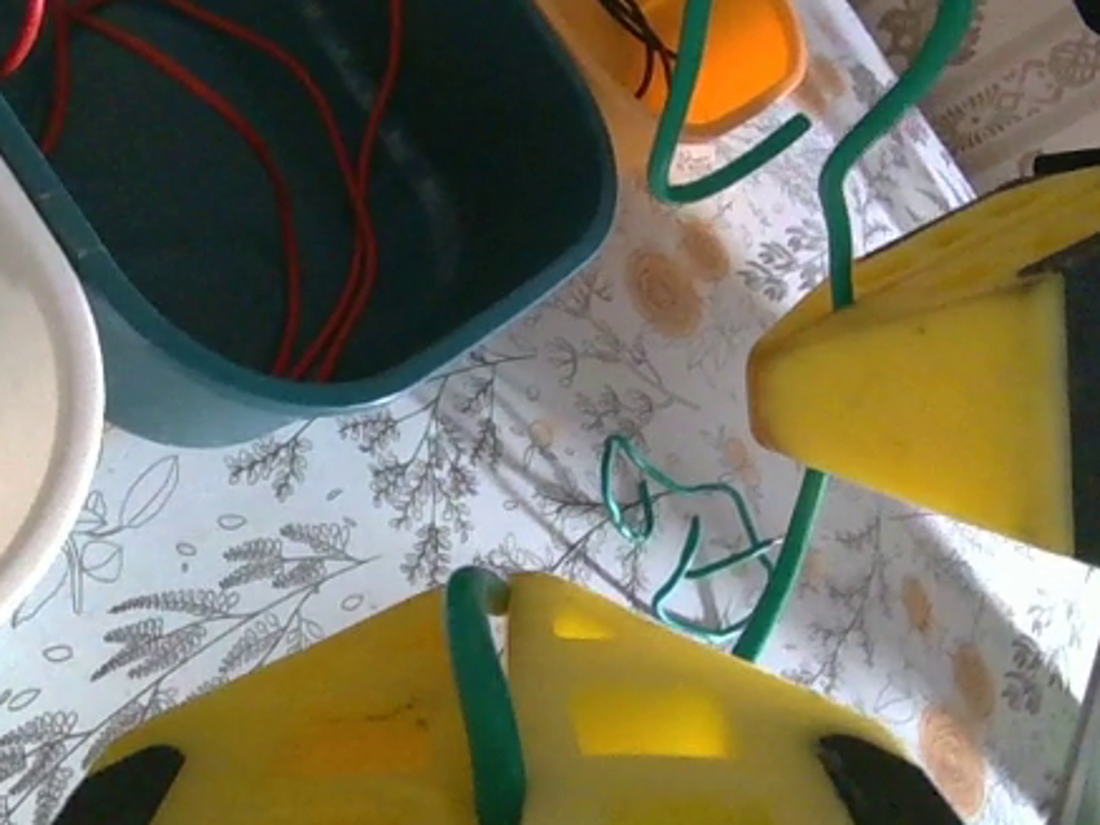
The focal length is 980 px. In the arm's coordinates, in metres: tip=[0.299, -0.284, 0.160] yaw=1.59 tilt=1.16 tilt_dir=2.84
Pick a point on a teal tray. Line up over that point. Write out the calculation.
Teal tray: at (522, 255)
Spot straight below the gripper: (71, 790)
Offset right in the picture ≈ 0.084 m
Offset up in the picture ≈ 0.136 m
Picture right, in the arm's axes = (cos(yaw), sin(yaw)) = (cos(1.59), sin(1.59)) = (-0.019, 1.000)
Picture up, in the arm's axes = (-sin(yaw), cos(yaw)) = (-1.000, -0.019)
Move = offset right × picture right + offset up × picture up = 0.084 × (-0.019, 1.000) + 0.136 × (-1.000, -0.019) = (-0.138, 0.081) m
New position = tip + move = (0.299, -0.284) + (-0.138, 0.081) = (0.161, -0.203) m
Length of the move = √((-0.138)² + 0.081²) = 0.160 m
Lined up before the move (within 0.02 m)? 0.160 ≥ 0.02, so no
